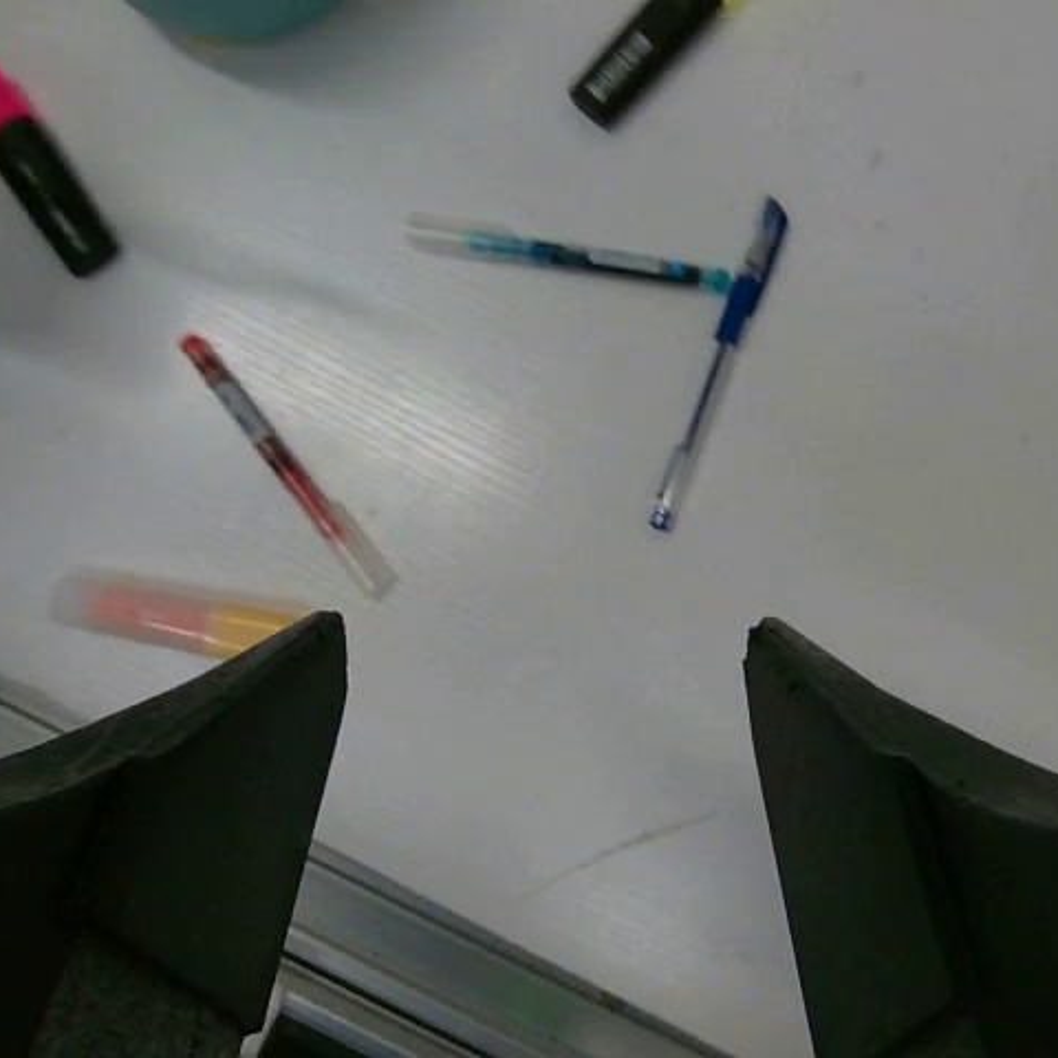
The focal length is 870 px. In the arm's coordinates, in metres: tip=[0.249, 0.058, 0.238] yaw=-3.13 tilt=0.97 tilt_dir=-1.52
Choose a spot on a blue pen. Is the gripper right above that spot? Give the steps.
Blue pen: pixel (746, 296)
Where the gripper would land: (603, 620)
Error right in the image ≈ 0.063 m
Error up in the image ≈ 0.137 m
Image right, in the arm's axes = (cos(yaw), sin(yaw)) = (cos(-3.13), sin(-3.13)) = (-1.000, -0.012)
Image up, in the arm's axes = (-sin(yaw), cos(yaw)) = (0.012, -1.000)
Move = error right × image right + error up × image up = 0.063 × (-1.000, -0.012) + 0.137 × (0.012, -1.000) = (-0.061, -0.138) m
Goal = tip + move = (0.249, 0.058) + (-0.061, -0.138) = (0.188, -0.080) m
Length of the move = √((-0.061)² + (-0.138)²) = 0.151 m
Lined up (within 0.02 m)? 0.151 ≥ 0.02, so no
